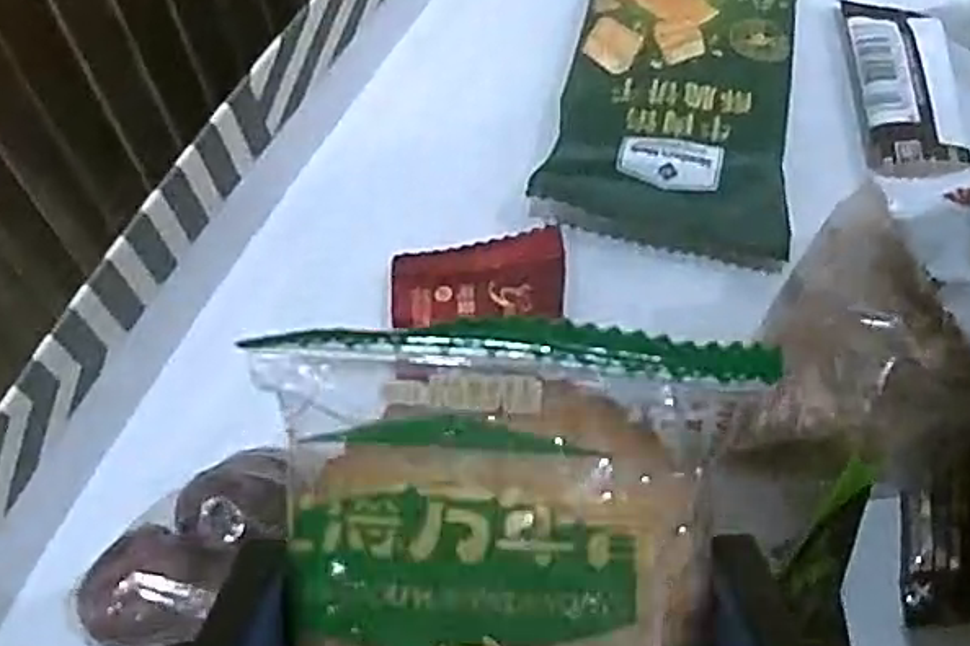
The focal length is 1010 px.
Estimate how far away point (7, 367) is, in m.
0.367
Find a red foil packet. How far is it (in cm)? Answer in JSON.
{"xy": [493, 279], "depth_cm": 19.5}
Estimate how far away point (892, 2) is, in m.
0.233
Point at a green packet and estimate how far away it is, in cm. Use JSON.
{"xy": [675, 88], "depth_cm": 20.9}
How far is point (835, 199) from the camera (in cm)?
20.4
